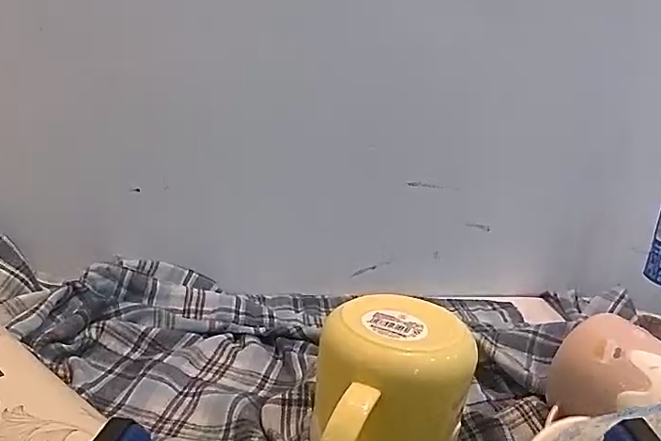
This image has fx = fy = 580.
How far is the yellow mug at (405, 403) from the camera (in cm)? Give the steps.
True span ≈ 7.4 cm
Edges: (315, 395), (461, 408)
Span in pixels = sqrt((461 - 315)^2 + (408 - 395)^2) = 147 px
Distance from the camera = focal length * true span / span in pixels = 580 * 7.4 / 147 = 29.2 cm
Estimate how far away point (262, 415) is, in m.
0.337
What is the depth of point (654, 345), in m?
0.340
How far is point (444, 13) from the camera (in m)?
0.473
